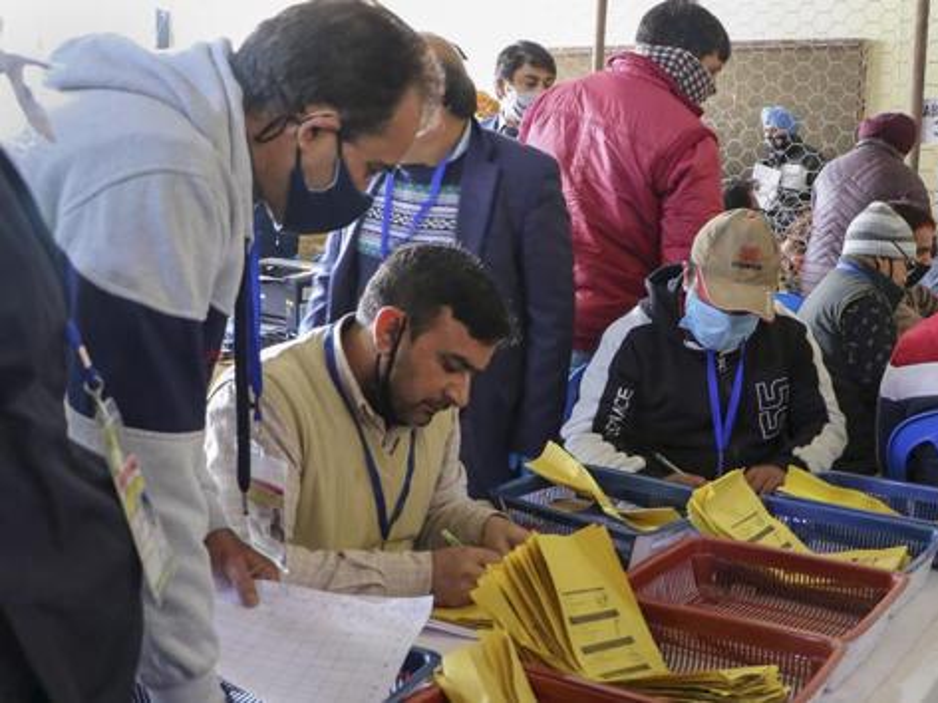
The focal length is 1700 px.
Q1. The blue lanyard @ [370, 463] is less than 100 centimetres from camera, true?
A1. no

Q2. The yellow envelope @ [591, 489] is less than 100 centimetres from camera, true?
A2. no

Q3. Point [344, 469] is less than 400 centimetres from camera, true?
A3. yes

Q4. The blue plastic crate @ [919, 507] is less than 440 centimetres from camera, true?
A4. yes

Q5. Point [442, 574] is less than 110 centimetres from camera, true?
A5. no

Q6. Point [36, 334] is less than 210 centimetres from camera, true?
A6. yes

